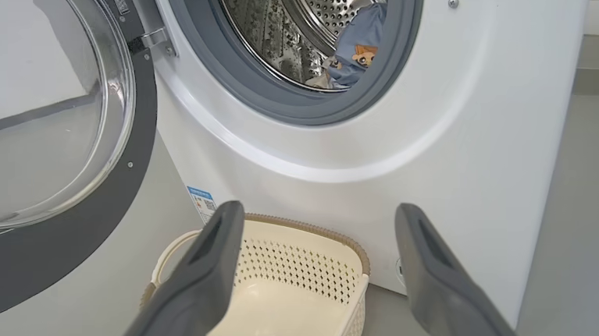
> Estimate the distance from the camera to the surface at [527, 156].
33.3 centimetres
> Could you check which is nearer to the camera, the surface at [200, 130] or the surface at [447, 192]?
the surface at [447, 192]
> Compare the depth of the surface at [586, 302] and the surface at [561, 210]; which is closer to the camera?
the surface at [586, 302]
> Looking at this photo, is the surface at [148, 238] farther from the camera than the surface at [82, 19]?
yep
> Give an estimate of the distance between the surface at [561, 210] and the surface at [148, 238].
79.2 centimetres
